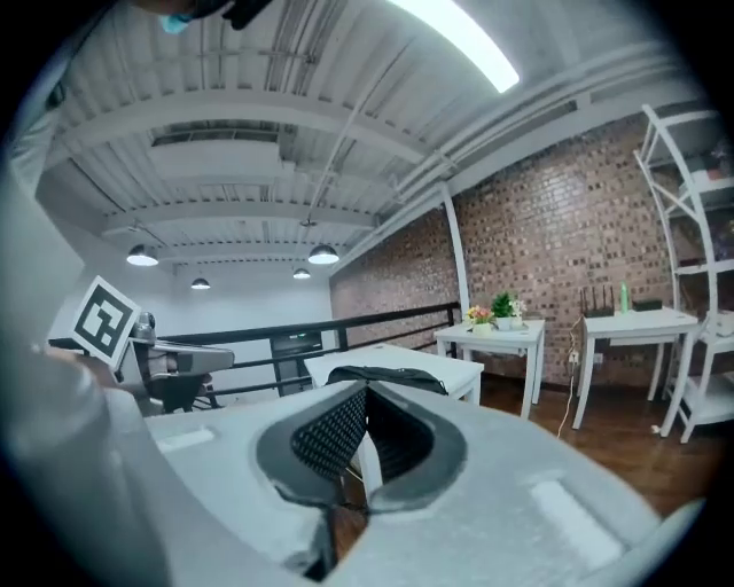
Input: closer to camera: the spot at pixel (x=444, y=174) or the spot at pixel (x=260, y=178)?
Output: spot at pixel (x=260, y=178)
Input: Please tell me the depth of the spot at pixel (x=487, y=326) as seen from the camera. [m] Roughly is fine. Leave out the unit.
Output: 1.1
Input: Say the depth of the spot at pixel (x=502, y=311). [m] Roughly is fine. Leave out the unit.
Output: 1.0
